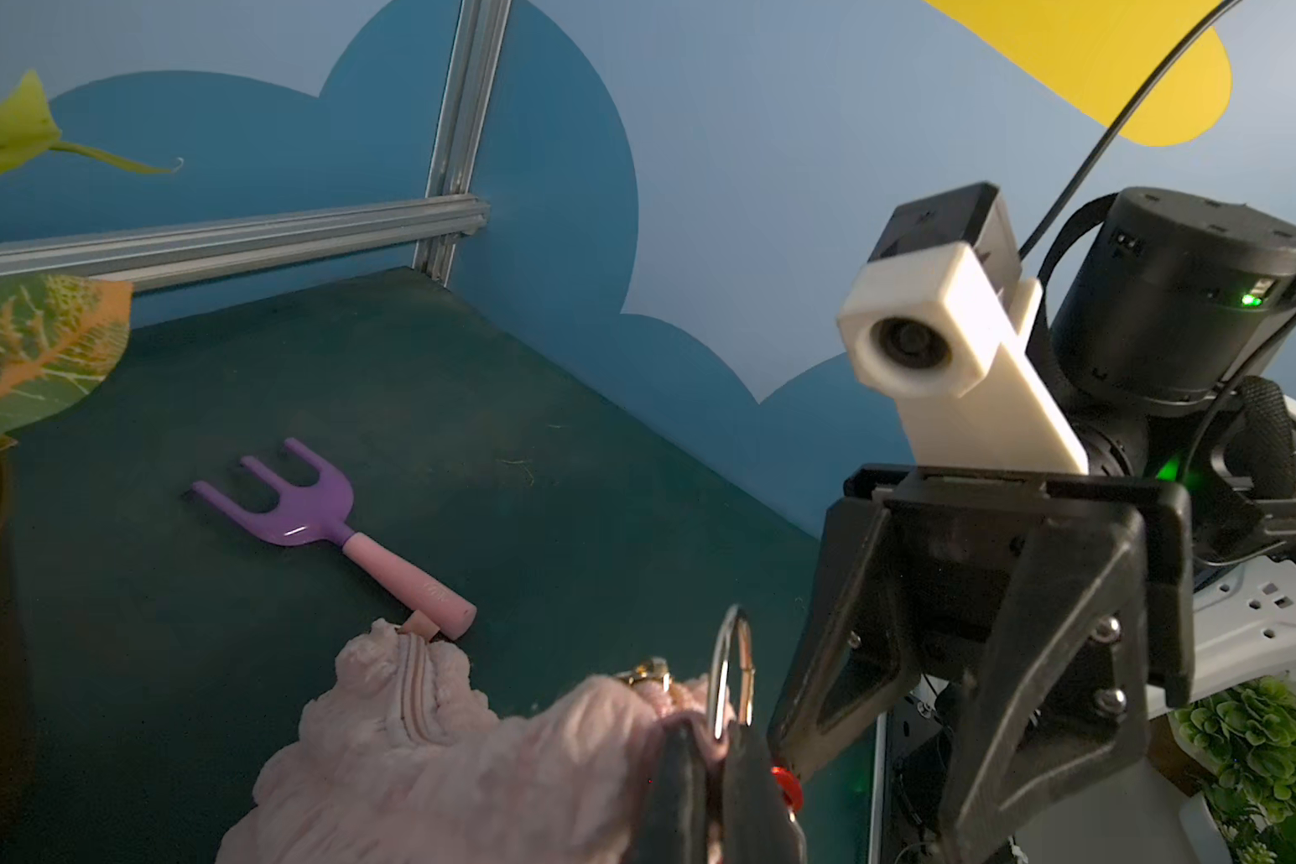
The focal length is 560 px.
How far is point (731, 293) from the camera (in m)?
0.669
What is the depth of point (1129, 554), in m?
0.145
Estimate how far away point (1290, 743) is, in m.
0.561
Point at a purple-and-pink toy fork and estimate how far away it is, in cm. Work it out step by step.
Pixel: (310, 512)
Opposite edges: (240, 462), (469, 626)
Size in pixels = √((469 − 240)² + (626 − 462)²) = 282 px
Physical size ≈ 19.8 cm
Depth = focal length × physical size ÷ size in pixels = 560 × 19.8 ÷ 282 = 39.3 cm
